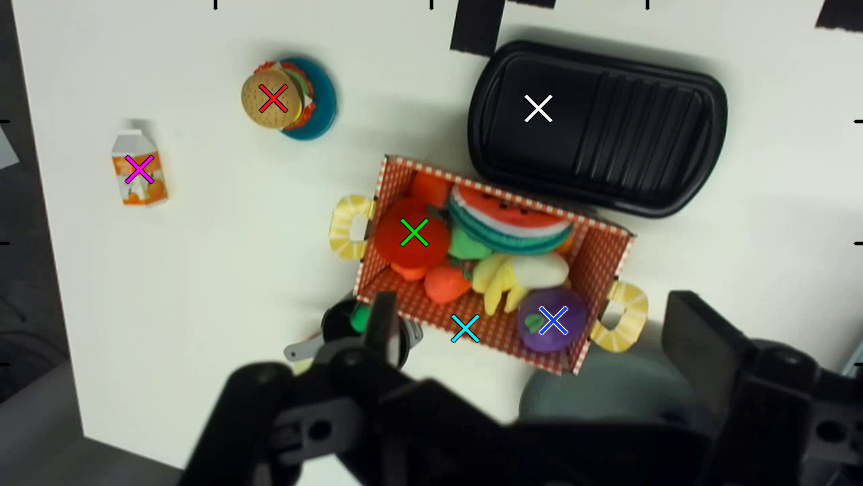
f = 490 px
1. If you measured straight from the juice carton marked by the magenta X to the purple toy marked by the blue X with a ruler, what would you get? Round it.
22 inches
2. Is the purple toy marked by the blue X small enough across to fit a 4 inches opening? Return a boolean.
true
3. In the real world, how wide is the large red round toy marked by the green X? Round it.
3 inches
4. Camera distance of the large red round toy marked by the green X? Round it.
20 inches
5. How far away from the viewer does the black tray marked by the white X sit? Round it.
22 inches
